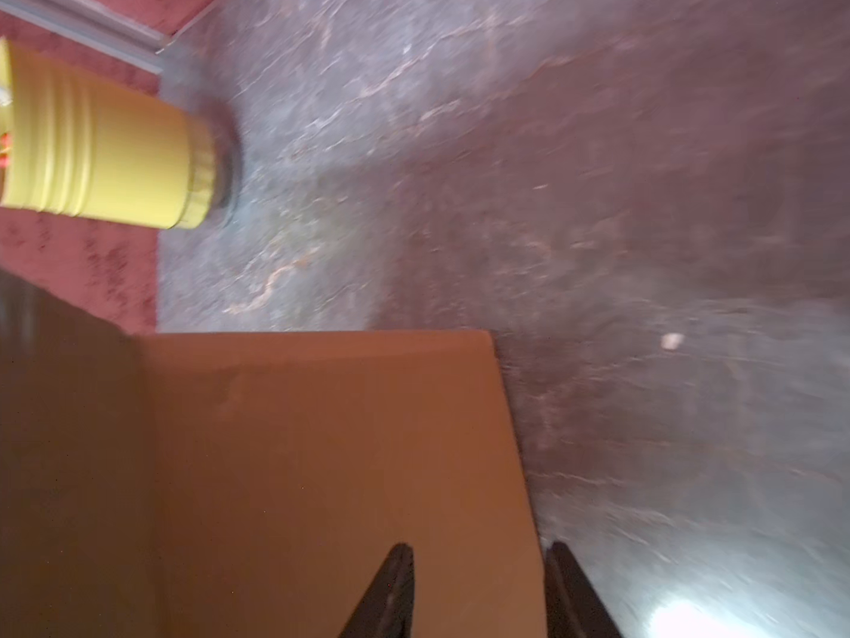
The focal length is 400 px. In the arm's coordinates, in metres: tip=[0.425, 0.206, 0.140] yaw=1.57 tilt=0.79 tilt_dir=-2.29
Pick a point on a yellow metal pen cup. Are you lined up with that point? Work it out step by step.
Yellow metal pen cup: at (95, 152)
Going straight down, the gripper lands at: (620, 458)
Offset right in the picture ≈ -0.369 m
Offset up in the picture ≈ 0.195 m
Picture right, in the arm's axes = (cos(yaw), sin(yaw)) = (cos(1.57), sin(1.57)) = (0.001, 1.000)
Picture up, in the arm's axes = (-sin(yaw), cos(yaw)) = (-1.000, 0.001)
Move = offset right · picture right + offset up · picture up = -0.369 · (0.001, 1.000) + 0.195 · (-1.000, 0.001) = (-0.195, -0.369) m
New position = tip + move = (0.425, 0.206) + (-0.195, -0.369) = (0.230, -0.163) m
Length of the move = √((-0.195)² + (-0.369)²) = 0.417 m
Lined up (within 0.02 m)? 0.417 ≥ 0.02, so no
